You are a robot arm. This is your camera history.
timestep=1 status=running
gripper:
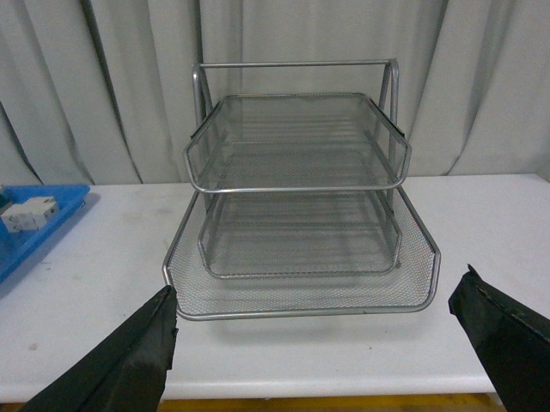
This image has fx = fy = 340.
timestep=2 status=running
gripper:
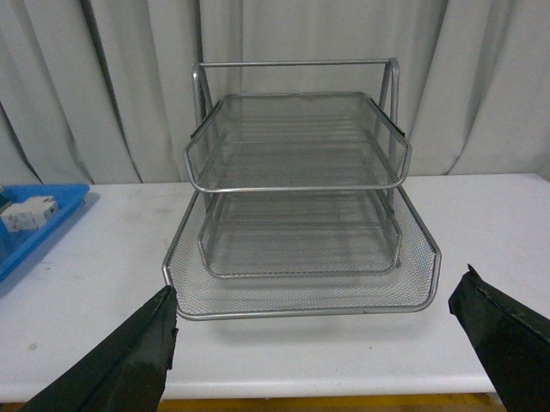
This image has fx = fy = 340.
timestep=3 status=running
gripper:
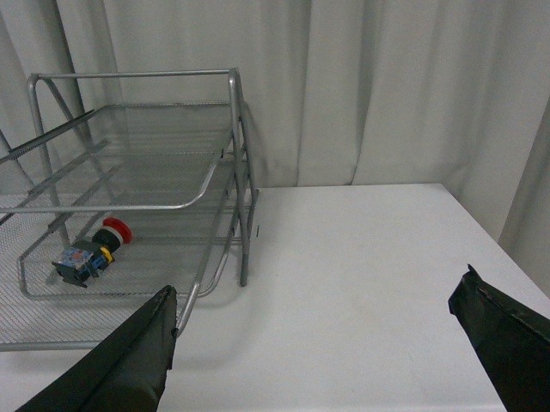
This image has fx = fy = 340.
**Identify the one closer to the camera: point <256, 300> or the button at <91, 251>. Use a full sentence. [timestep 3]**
Comparing point <256, 300> and the button at <91, 251>, the smaller distance from the camera belongs to the button at <91, 251>.

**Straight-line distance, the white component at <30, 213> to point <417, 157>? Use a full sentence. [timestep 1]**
The white component at <30, 213> and point <417, 157> sit about 28.5in from each other.

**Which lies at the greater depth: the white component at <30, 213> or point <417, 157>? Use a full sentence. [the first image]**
Of the two, the white component at <30, 213> and point <417, 157>, the farther is point <417, 157>.

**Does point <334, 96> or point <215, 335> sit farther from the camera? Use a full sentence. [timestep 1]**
Ranking point <334, 96> and point <215, 335> by depth, the farther comes out as point <334, 96>.

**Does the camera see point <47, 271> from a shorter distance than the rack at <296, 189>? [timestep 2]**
No

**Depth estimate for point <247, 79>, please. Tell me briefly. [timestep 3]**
Measured from the camera, point <247, 79> is 23.9in away.

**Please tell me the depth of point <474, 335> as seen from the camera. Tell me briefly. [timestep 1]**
Point <474, 335> appears at a camera distance of 3.7in.

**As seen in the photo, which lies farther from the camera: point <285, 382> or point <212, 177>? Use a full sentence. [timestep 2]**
Out of point <285, 382> and point <212, 177>, the one further from the camera is point <212, 177>.

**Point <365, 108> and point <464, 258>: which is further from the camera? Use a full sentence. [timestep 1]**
When point <365, 108> and point <464, 258> are compared by camera distance, the farther is point <365, 108>.

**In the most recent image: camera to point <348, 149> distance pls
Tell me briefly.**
From the lens, point <348, 149> is about 26.0in away.

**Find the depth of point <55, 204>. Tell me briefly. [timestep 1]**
Point <55, 204> lies at roughly 24.3in from the camera.

